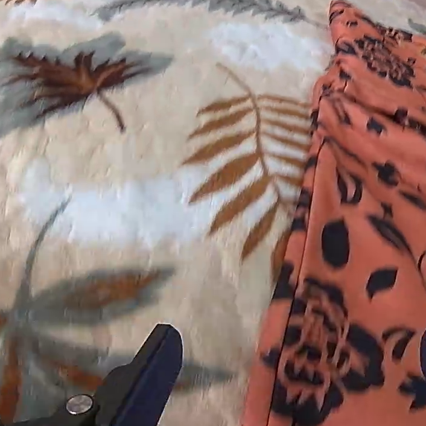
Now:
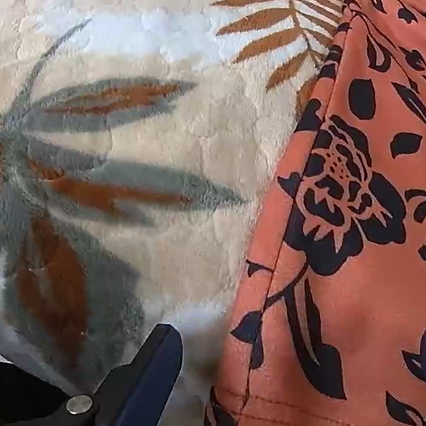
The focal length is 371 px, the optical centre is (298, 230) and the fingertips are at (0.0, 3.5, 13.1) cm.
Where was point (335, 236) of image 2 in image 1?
[316, 396]
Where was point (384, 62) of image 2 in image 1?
[355, 193]
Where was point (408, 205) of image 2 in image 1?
[385, 346]
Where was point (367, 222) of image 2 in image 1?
[346, 376]
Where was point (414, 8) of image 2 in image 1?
[383, 114]
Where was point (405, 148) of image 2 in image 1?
[381, 286]
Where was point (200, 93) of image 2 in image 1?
[181, 278]
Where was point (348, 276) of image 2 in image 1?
[332, 425]
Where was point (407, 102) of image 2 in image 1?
[382, 232]
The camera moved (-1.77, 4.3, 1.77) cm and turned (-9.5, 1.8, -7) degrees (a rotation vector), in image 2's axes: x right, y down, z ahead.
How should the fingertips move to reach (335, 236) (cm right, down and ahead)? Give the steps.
Match in image 1: (316, 396)
Lens distortion: too large to triangulate
Depth by eye ≈ 13.9 cm
Right of the camera = (x − centre x) × depth ÷ focal length = (335 − 298) × 13.9 ÷ 371 = 1.4 cm
Down from the camera = (y − centre y) × depth ÷ focal length = (236 − 230) × 13.9 ÷ 371 = 0.2 cm
From the fingertips = (right, down, depth) − fingertips = (1.4, 0.2, 13.9) − (0.0, 3.5, 13.1) = (1.4, -3.3, 0.8) cm
Would closing now pinch that exact spot? no
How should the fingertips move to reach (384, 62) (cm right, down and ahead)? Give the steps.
Match in image 1: (355, 193)
Lens distortion: too large to triangulate
Depth by eye ≈ 19.5 cm
Right of the camera ≈ 4.9 cm
Down from the camera ≈ -9.8 cm
From the fingertips = (right, down, depth) − fingertips = (4.9, -9.8, 19.5) − (0.0, 3.5, 13.1) = (4.9, -13.3, 6.4) cm
Would closing now pinch that exact spot? no
